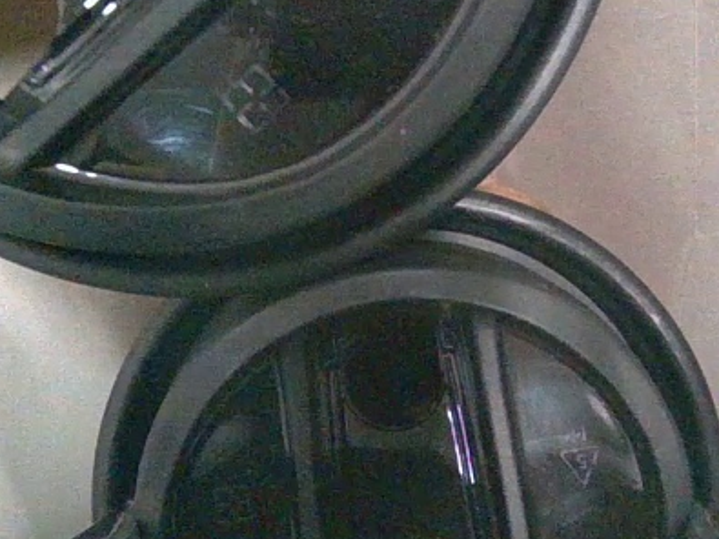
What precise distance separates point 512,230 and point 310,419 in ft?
0.128

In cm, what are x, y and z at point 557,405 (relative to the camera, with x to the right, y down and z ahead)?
(2.6, 1.8, 9.1)

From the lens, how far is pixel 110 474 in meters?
0.103

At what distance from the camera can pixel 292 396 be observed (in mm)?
95

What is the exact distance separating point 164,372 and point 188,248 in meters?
0.028

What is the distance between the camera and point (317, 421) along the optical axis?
0.095 metres

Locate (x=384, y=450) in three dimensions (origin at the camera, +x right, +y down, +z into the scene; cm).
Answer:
(0.3, 2.4, 9.5)

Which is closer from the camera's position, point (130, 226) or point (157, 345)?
point (130, 226)

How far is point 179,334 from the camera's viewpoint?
0.107 metres

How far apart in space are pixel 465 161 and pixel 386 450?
0.040m

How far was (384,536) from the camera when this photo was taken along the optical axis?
95 millimetres

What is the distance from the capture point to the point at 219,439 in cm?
9.5

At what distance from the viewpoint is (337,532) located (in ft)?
0.312

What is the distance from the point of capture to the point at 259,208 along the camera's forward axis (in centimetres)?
8.5

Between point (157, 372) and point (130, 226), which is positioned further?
point (157, 372)
